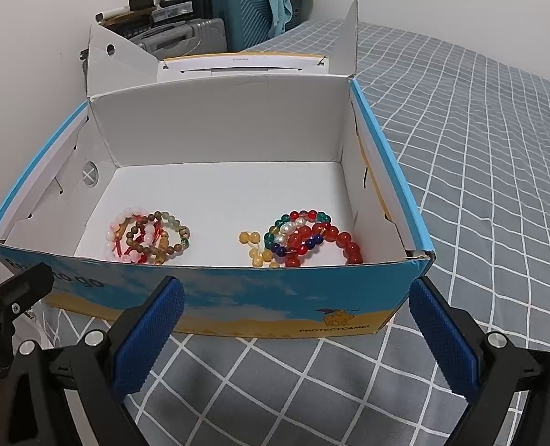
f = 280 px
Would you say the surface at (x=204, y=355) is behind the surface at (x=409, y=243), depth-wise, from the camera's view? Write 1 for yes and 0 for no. 1
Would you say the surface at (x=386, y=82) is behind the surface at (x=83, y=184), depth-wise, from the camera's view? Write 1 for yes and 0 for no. 1
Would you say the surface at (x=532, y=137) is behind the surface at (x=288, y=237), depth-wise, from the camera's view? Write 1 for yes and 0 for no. 1
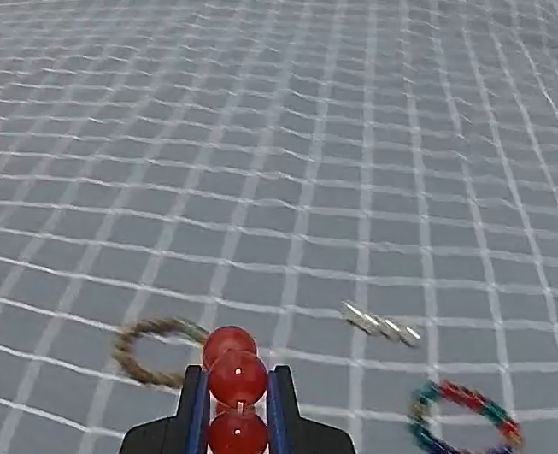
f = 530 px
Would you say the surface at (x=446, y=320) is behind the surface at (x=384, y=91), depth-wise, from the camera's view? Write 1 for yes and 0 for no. 0
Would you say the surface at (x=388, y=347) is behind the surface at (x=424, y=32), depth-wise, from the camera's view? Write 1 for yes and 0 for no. 0
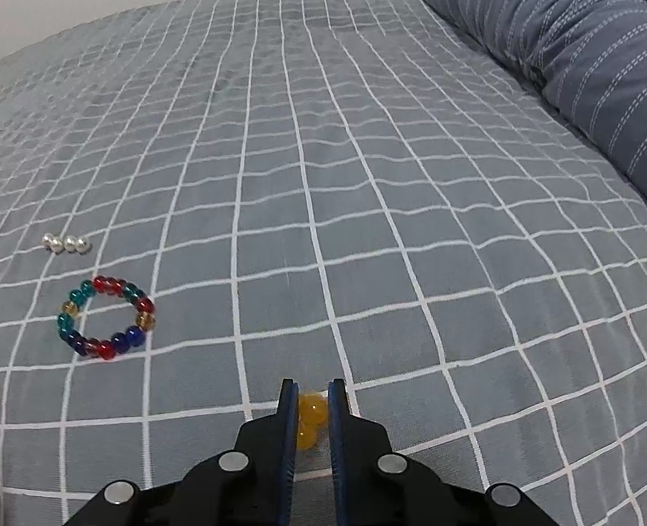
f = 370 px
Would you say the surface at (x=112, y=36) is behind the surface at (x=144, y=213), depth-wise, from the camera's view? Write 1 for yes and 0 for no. 1
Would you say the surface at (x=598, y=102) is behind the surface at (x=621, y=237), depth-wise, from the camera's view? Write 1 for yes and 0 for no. 1
